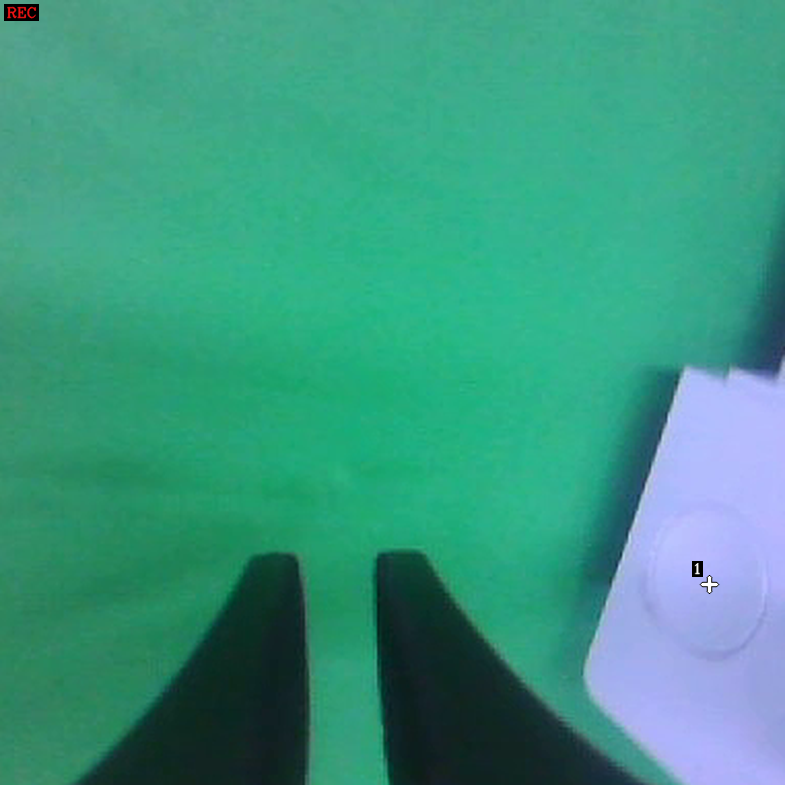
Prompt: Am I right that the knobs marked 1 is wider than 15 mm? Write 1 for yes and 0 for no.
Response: 1

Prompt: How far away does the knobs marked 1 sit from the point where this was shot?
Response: ~252 mm

